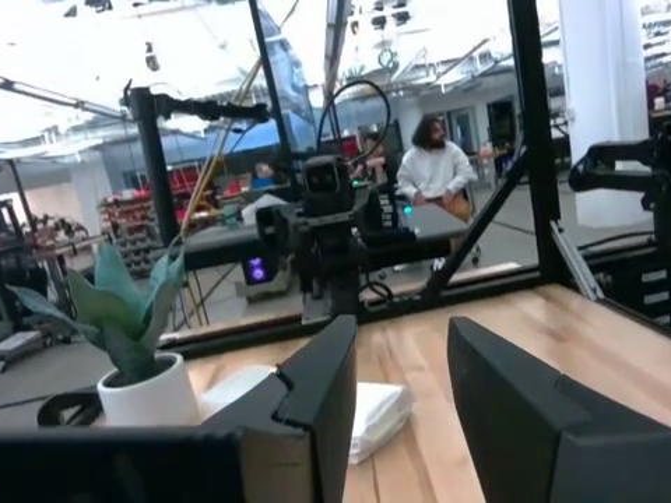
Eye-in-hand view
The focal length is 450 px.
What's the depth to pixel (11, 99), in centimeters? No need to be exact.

379 cm

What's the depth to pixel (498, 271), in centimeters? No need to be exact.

64 cm

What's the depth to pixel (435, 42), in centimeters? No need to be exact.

365 cm

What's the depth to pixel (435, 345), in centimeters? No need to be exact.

49 cm

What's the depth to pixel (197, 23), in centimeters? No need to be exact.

372 cm

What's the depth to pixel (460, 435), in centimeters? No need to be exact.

35 cm

